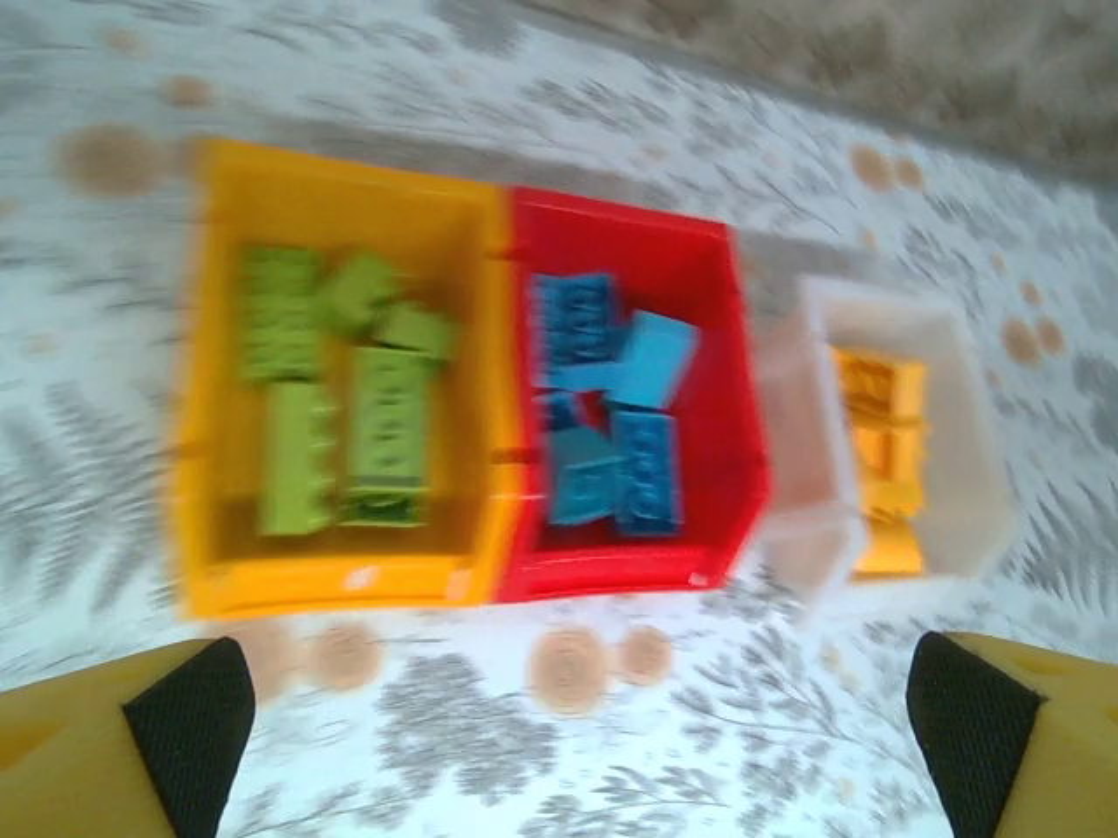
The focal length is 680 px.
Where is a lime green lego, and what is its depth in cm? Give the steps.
Position in the image: (301, 411)
Edge pixels: (295, 534), (302, 382)
Apparent size = √((302 − 295)² + (534 − 382)²) = 152 px
Physical size ≈ 6.4 cm
Distance = focal length × physical size ÷ apparent size = 680 × 6.4 ÷ 152 = 28.6 cm
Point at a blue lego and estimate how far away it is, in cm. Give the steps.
Position in the image: (584, 458)
Edge pixels: (583, 426), (583, 522)
Apparent size = 522 − 426 = 96 px
Physical size ≈ 4.5 cm
Distance = focal length × physical size ÷ apparent size = 680 × 4.5 ÷ 96 = 31.9 cm
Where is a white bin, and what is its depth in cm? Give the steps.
Position in the image: (813, 531)
Edge pixels: (879, 288), (890, 613)
Apparent size = √((890 − 879)² + (613 − 288)²) = 325 px
Physical size ≈ 17.8 cm
Distance = focal length × physical size ÷ apparent size = 680 × 17.8 ÷ 325 = 37.2 cm
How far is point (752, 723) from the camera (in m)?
0.36
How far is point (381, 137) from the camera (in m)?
0.37
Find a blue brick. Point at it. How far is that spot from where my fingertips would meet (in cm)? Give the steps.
Where the fingertips would meet: pixel (578, 668), depth ≈ 9.4 cm
Blue brick: pixel (657, 353), depth ≈ 34.4 cm
Ahead = object depth − fingertip depth = 34.4 − 9.4 = 25.0 cm
Right of the fingertips ≈ 4.5 cm
Down from the fingertips ≈ -6.8 cm
Straight-line distance = √(ahead² + right² + down²) = √(25.0² + 4.5² + (-6.8)²) = 26.3 cm
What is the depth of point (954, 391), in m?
0.39
